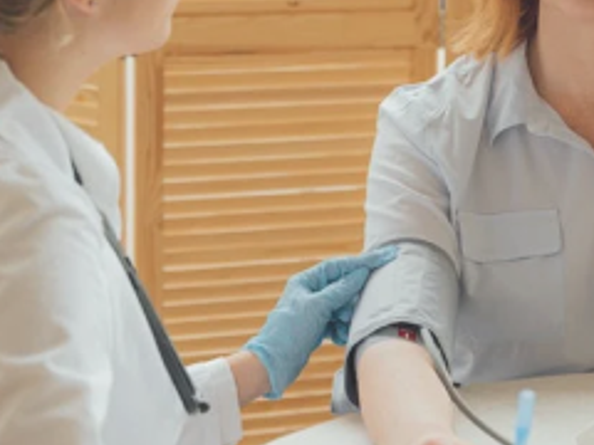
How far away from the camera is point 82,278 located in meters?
1.27

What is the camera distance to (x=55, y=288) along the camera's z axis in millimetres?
1239

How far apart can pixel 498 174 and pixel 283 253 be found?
86cm

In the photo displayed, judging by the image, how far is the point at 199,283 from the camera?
2825 mm

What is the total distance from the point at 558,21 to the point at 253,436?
1079mm

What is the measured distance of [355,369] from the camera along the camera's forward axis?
1.83m

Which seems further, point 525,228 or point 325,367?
point 325,367

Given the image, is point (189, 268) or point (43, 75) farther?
point (189, 268)

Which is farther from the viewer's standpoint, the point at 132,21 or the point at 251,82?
the point at 251,82

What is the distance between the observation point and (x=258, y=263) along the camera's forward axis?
2847mm

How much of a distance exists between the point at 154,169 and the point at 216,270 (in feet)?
0.64

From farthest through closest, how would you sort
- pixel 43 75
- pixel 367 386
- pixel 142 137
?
pixel 142 137 > pixel 367 386 > pixel 43 75

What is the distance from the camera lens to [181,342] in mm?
2828

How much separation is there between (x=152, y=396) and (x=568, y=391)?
1.74ft

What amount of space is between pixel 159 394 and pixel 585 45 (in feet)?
2.58

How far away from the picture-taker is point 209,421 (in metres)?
1.73

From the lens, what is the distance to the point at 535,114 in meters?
2.04

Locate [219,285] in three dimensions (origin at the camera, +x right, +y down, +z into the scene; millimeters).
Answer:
(-123, 100, 2837)

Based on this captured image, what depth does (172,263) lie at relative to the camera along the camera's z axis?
281 cm

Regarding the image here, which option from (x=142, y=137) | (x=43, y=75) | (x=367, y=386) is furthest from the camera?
(x=142, y=137)

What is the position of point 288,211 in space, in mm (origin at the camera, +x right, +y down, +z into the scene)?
(-14, -18, 2845)

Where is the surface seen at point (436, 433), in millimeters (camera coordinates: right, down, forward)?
(122, 185, 1553)

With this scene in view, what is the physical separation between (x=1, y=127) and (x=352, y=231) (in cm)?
159
